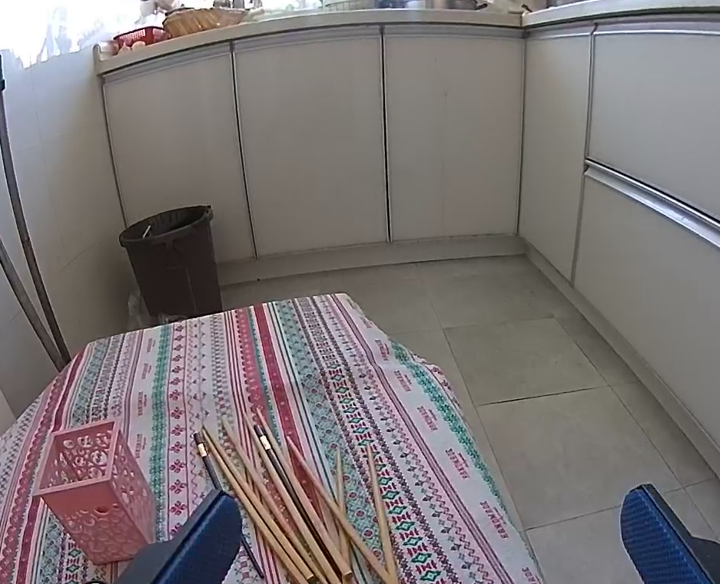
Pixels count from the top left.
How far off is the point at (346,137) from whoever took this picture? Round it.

127 centimetres

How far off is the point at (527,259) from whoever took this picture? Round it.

144 centimetres

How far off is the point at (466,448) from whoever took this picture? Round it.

42 centimetres

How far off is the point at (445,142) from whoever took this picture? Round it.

129 centimetres

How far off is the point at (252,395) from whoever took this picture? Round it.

52 centimetres

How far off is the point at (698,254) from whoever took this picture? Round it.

60 centimetres

